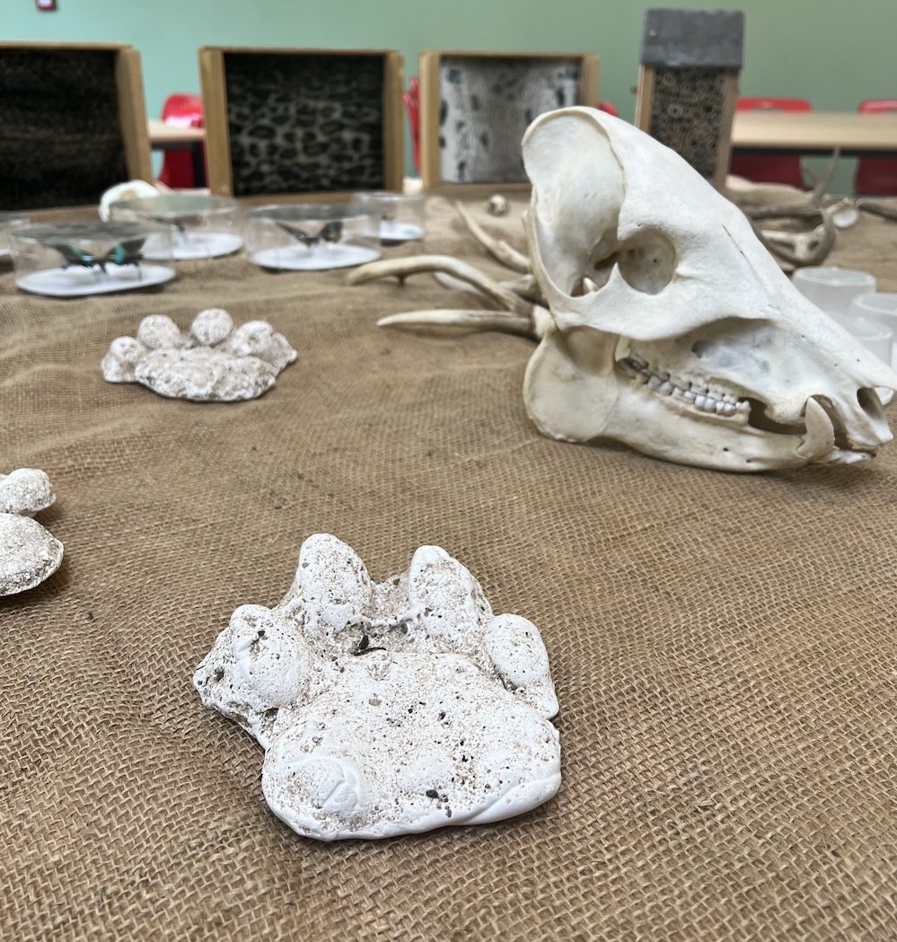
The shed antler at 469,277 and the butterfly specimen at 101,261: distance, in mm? About 321mm.
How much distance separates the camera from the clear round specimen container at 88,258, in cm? About 119.4cm.
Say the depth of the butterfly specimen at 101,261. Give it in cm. About 120.0cm.
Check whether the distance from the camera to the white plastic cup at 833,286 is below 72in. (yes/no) Yes.
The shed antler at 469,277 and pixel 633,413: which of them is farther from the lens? The shed antler at 469,277.
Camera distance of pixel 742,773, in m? About 0.707m.
